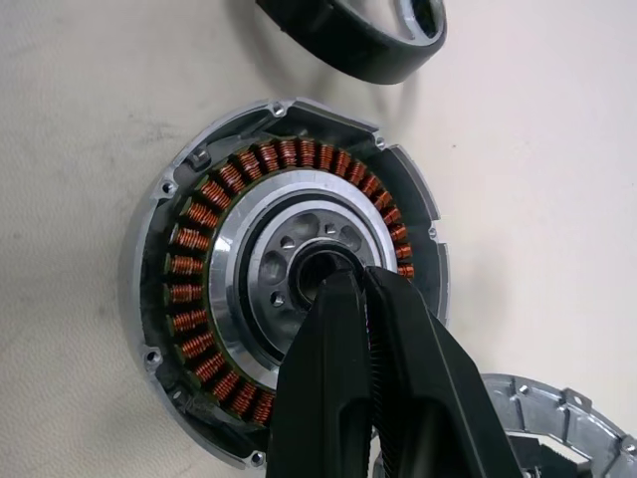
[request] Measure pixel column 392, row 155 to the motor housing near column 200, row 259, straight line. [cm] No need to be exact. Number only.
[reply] 7
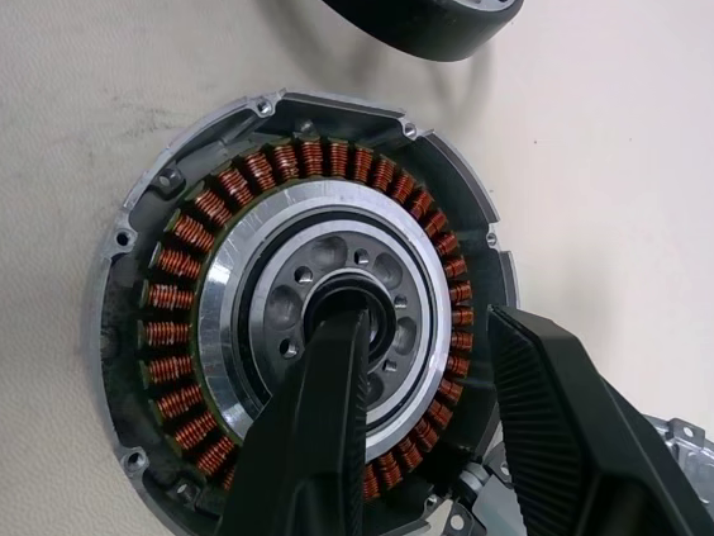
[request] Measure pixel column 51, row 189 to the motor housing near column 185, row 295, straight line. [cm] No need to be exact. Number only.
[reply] 4
